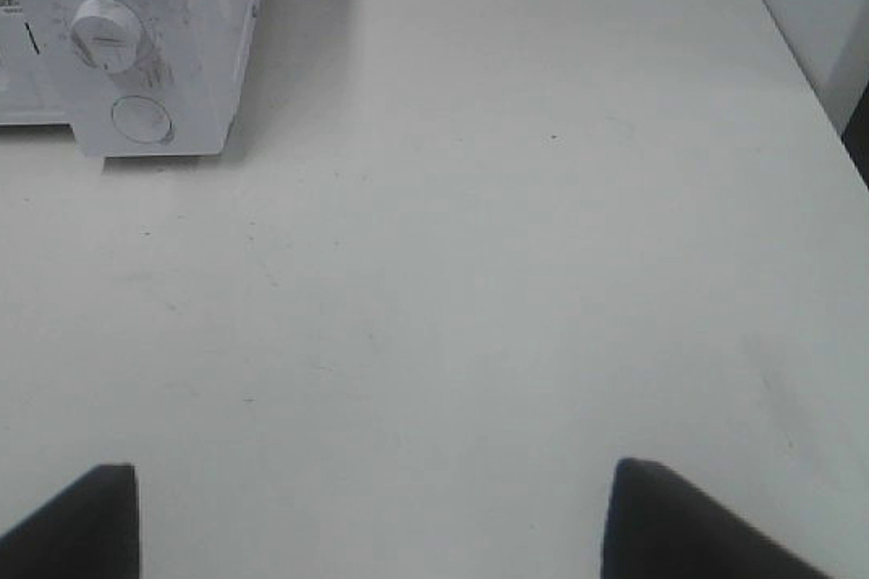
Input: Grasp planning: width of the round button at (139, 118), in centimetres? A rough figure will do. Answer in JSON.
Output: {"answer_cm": 4}
